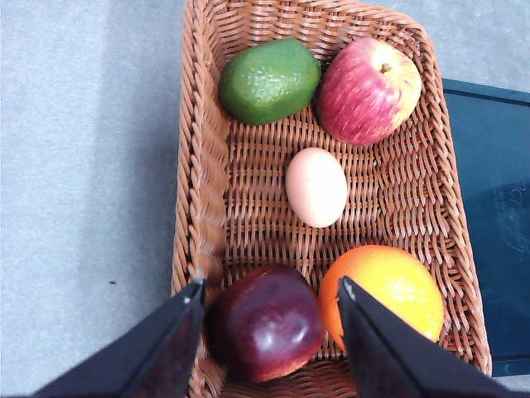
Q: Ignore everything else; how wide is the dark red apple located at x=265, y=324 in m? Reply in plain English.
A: 0.067 metres
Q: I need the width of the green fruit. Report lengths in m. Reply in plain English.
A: 0.053 metres or so.
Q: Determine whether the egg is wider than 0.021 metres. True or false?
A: true
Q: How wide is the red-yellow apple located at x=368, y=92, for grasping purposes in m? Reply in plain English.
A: About 0.067 metres across.
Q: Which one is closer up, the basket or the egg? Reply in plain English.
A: That's the basket.
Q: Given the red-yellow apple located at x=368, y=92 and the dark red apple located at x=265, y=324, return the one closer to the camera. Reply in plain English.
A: The dark red apple, it seems.
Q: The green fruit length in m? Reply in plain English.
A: That's around 0.077 metres.
